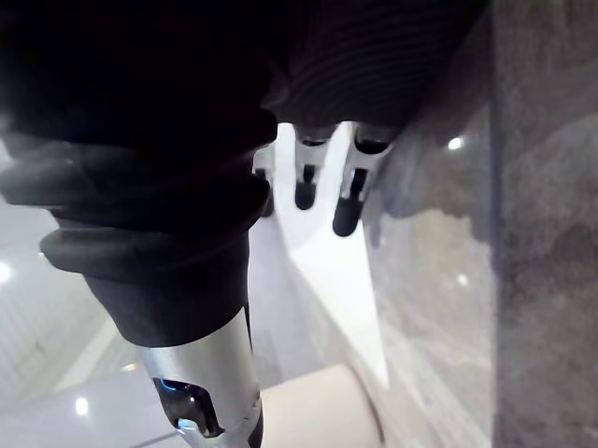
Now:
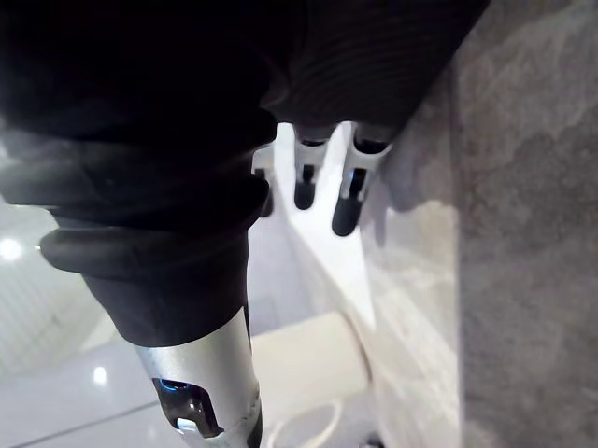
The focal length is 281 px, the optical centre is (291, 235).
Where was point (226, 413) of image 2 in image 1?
moved
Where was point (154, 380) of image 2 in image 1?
on the gripper
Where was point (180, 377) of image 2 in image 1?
moved
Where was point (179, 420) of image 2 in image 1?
on the gripper
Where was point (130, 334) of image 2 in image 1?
on the gripper
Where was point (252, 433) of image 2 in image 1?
on the gripper
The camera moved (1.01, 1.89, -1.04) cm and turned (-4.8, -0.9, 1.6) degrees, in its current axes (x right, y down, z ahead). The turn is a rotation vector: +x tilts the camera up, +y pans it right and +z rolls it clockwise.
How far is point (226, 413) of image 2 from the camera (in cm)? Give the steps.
In image 1: it moved, so can't triangulate
Depth ≈ 9.8 cm
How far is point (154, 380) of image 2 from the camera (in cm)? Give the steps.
In image 1: it moves with the camera, so can't triangulate
Depth ≈ 9.0 cm
